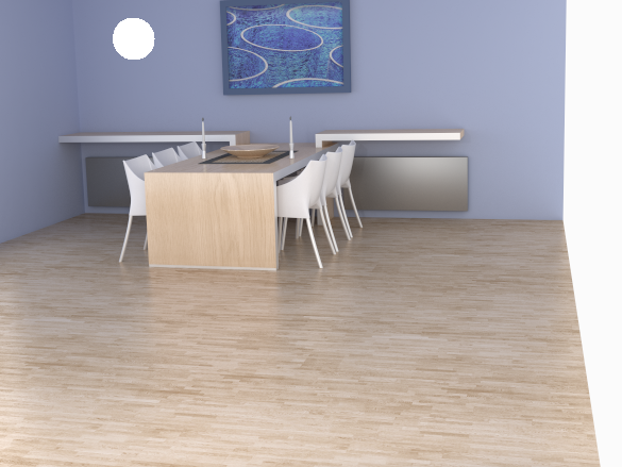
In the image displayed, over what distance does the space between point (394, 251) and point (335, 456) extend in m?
3.88

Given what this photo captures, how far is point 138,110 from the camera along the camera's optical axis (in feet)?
30.8

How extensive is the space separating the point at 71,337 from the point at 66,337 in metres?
0.03

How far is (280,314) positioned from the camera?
5.73m

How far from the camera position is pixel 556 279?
6.45 m

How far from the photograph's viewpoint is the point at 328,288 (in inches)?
249

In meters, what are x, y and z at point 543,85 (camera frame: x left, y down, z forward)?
(-2.08, -1.32, 8.48)

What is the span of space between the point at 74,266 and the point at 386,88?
339cm

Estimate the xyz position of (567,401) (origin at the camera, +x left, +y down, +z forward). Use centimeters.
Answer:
(-113, 74, 423)

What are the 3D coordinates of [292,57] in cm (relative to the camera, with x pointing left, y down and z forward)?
(17, -166, 888)

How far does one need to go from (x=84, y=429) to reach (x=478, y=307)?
268 cm

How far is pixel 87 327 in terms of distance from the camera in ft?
18.2

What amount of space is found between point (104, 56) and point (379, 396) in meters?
6.13

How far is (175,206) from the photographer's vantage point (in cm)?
698

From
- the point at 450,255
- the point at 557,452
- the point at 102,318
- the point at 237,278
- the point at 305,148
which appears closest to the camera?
the point at 557,452

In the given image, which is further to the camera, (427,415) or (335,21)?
(335,21)

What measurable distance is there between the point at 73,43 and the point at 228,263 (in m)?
3.71

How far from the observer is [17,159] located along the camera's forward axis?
8.42m

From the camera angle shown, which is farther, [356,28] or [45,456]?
[356,28]

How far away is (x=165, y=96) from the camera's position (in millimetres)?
9312

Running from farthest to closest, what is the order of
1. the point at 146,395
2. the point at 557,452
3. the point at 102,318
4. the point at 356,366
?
1. the point at 102,318
2. the point at 356,366
3. the point at 146,395
4. the point at 557,452

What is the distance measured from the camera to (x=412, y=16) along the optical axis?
862cm

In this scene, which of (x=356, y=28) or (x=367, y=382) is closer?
(x=367, y=382)
